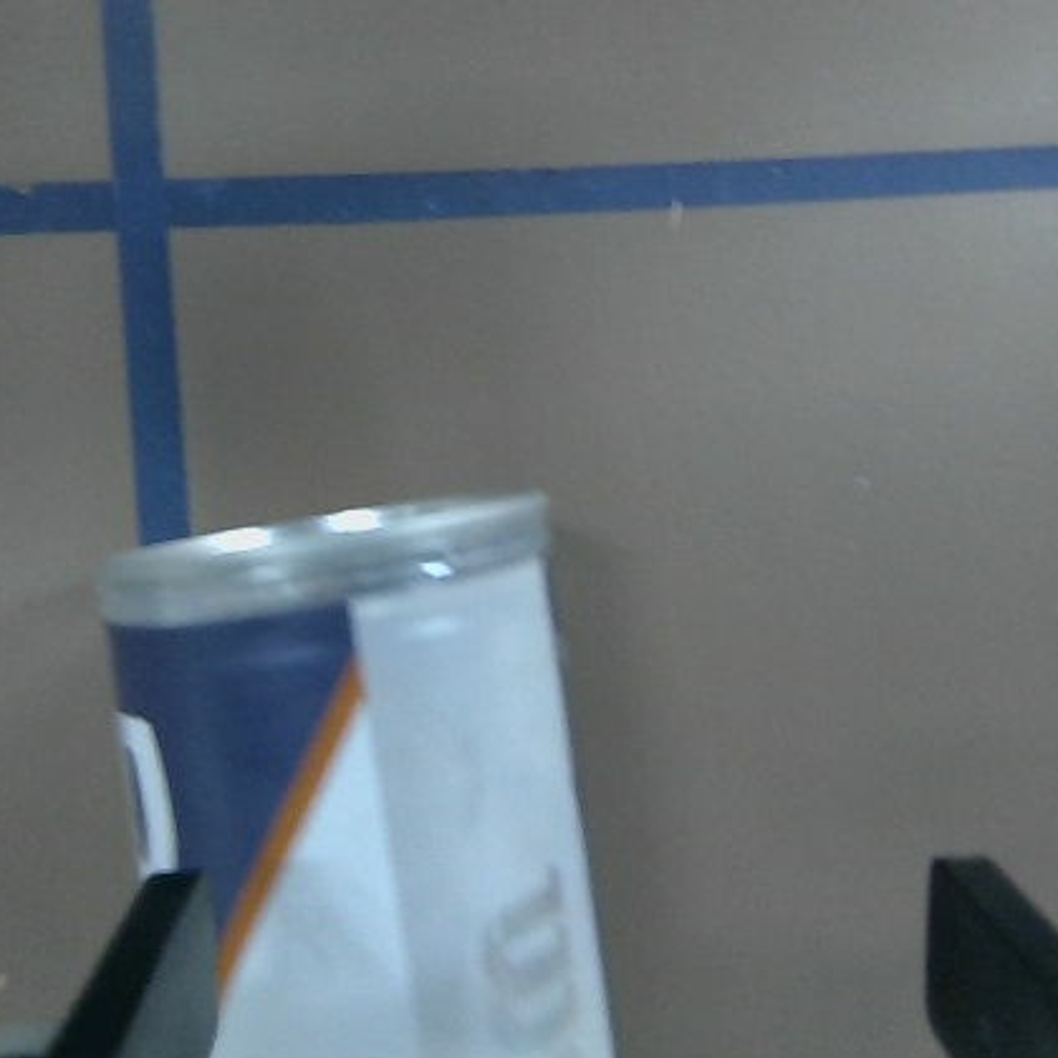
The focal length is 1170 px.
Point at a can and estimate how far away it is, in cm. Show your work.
Pixel: (337, 680)
Edges: (139, 830), (572, 777)
Span in pixels = √((572 - 139)² + (830 - 777)²) = 436 px
True span ≈ 6.8 cm
Distance = focal length · true span / span in pixels = 1170 · 6.8 / 436 = 18.2 cm
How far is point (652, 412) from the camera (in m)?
0.244
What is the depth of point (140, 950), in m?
0.124
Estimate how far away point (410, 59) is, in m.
0.235
